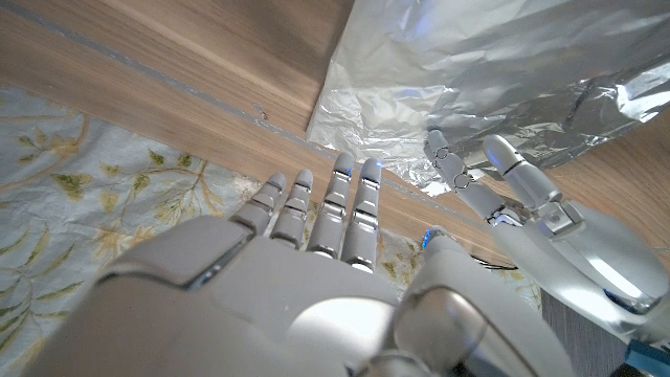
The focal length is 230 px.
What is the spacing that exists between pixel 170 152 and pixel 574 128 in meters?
0.617

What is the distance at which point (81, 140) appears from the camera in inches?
16.98

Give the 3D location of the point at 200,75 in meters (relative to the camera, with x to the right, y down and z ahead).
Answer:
(-0.151, -0.121, 0.253)

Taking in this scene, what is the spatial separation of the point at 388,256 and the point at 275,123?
48.0cm

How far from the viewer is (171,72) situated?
0.855 ft

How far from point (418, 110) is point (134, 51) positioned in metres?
0.295

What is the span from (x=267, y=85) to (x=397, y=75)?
0.440 feet

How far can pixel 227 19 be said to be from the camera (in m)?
0.182

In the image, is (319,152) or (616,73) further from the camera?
(319,152)

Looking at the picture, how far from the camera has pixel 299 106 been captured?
259mm

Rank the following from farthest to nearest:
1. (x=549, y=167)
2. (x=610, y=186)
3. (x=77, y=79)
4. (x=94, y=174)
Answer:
(x=94, y=174), (x=77, y=79), (x=610, y=186), (x=549, y=167)

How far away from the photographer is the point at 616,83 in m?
0.148

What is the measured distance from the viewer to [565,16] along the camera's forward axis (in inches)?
5.02

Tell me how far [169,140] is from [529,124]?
0.556 metres

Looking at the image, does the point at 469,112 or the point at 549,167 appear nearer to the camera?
the point at 469,112

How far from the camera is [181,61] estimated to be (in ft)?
0.782

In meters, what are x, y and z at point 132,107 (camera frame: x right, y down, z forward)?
(-0.322, -0.128, 0.362)

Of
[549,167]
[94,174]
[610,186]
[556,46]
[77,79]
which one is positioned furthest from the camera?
[94,174]

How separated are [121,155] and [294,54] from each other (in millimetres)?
463

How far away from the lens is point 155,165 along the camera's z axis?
0.471 m

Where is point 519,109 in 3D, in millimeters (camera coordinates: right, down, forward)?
(143, -64, 185)

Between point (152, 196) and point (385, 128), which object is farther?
point (152, 196)

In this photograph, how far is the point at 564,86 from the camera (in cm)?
16.0
